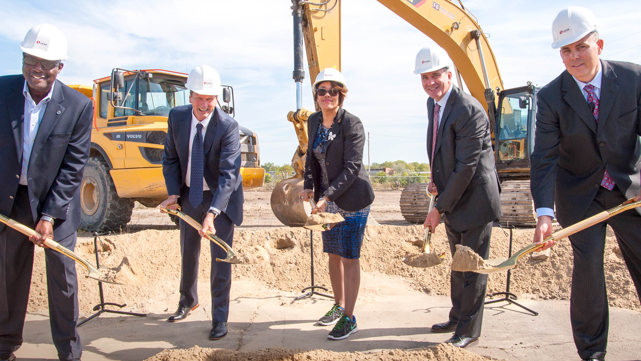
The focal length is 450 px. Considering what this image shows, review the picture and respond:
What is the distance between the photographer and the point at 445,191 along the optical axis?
123 inches

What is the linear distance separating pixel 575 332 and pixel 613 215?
0.77 metres

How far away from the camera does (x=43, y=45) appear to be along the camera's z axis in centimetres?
270

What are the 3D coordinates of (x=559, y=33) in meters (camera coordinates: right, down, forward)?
(1.37, -0.84, 2.57)

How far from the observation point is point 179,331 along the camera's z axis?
3660mm

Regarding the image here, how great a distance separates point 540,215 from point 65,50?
10.1 feet

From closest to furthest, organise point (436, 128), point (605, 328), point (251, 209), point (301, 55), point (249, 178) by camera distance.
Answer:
point (605, 328) → point (436, 128) → point (301, 55) → point (249, 178) → point (251, 209)

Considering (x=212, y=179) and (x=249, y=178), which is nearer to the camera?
(x=212, y=179)

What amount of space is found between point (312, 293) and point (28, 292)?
2.64 m

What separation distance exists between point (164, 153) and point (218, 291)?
3.84ft

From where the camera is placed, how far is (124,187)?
784 centimetres

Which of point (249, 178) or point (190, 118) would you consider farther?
point (249, 178)

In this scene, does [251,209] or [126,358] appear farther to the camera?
[251,209]

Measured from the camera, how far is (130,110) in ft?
26.3

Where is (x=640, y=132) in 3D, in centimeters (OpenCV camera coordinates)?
(188, -28, 264)

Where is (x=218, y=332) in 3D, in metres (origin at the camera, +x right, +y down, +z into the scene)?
(-0.79, 1.16, 3.45)

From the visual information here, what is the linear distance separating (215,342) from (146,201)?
5.97 metres

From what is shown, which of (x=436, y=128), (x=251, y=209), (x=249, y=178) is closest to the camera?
(x=436, y=128)

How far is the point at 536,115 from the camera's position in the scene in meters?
2.84

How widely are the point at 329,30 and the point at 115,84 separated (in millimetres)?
3601

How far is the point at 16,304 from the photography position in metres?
2.97

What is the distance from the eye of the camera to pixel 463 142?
3.08 meters

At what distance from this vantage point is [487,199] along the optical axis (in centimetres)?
310
